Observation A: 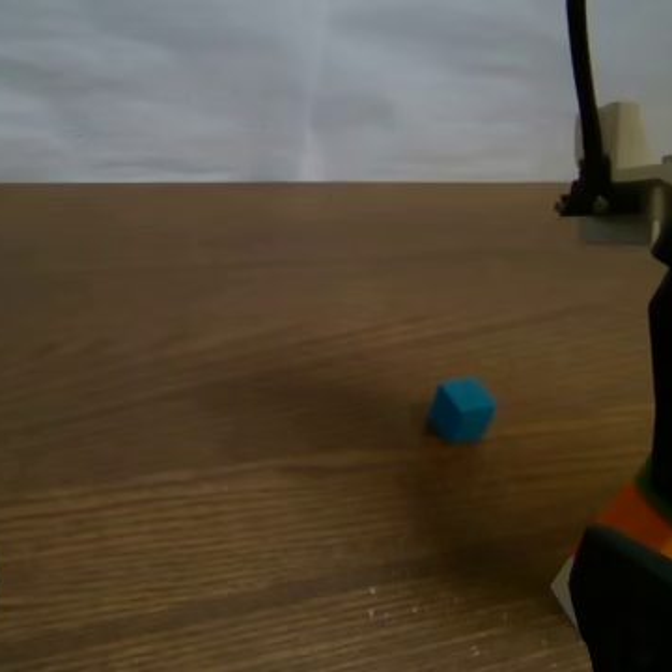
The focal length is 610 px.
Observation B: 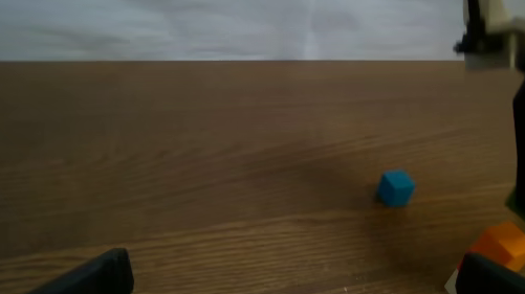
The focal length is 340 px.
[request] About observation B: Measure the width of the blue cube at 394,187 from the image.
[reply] 3.9 centimetres
